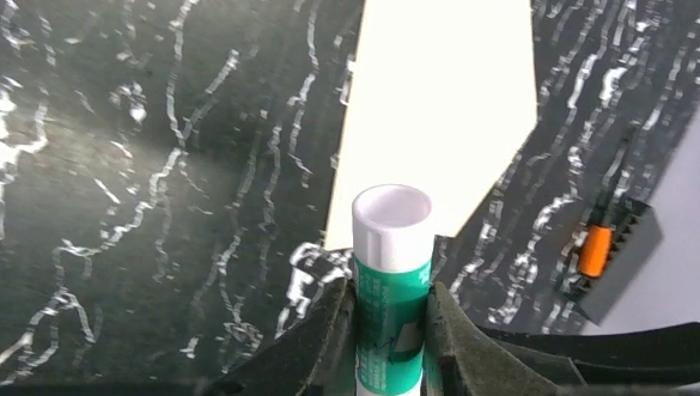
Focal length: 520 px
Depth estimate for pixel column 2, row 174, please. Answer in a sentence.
It's roughly 10.0 inches from the lens.

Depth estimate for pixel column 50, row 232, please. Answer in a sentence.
It's roughly 10.9 inches from the lens.

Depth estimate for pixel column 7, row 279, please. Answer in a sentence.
It's roughly 10.8 inches from the lens.

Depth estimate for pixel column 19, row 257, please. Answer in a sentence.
It's roughly 10.8 inches from the lens.

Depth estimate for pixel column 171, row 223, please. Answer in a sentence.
It's roughly 12.2 inches from the lens.

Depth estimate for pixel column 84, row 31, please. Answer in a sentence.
It's roughly 9.8 inches from the lens.

